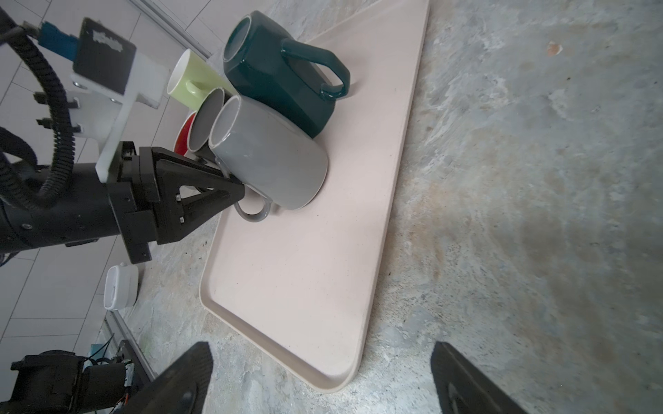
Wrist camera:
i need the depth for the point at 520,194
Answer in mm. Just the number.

155

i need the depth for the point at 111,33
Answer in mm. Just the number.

156

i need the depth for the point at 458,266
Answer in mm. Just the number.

166

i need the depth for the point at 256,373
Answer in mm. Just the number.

254

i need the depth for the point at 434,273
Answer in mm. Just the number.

174

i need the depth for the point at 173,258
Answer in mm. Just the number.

480

